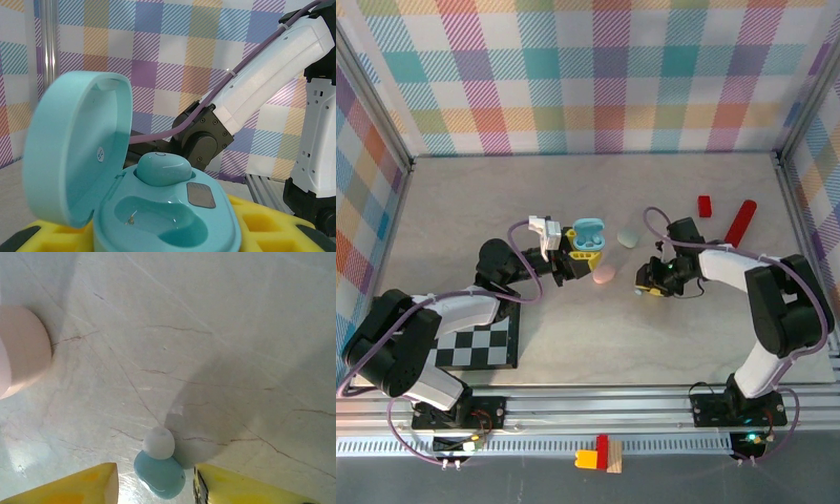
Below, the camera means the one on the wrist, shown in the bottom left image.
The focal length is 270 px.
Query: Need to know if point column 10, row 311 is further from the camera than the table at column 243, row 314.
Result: Yes
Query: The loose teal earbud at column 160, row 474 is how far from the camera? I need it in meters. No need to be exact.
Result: 0.10 meters
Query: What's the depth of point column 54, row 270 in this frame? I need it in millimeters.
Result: 108 millimeters
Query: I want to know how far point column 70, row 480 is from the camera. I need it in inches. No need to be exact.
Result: 3 inches
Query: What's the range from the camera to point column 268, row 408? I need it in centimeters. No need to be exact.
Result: 8 centimeters
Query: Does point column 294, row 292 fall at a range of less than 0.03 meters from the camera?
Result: No
